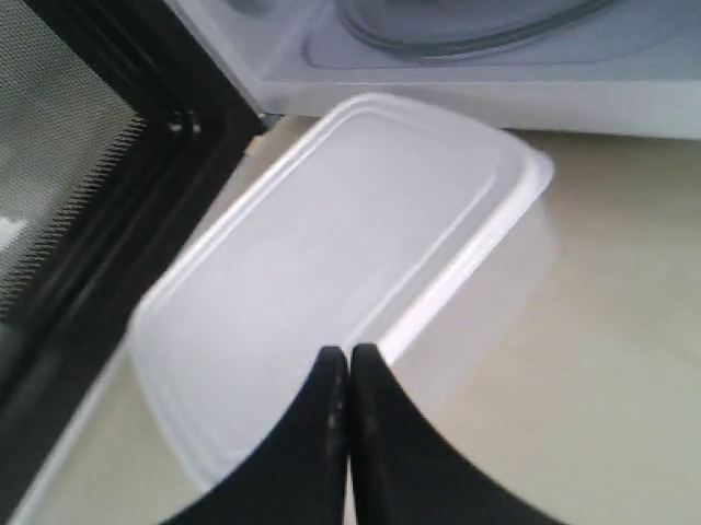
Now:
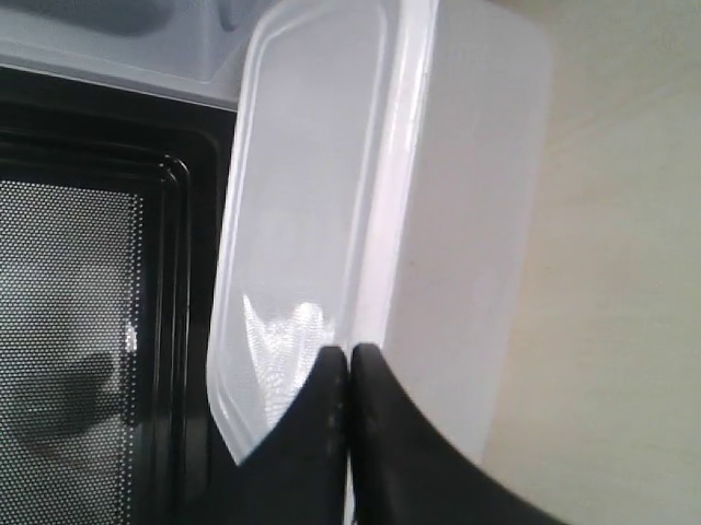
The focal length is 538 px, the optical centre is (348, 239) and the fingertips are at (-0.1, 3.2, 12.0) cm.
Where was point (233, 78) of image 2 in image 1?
[283, 99]
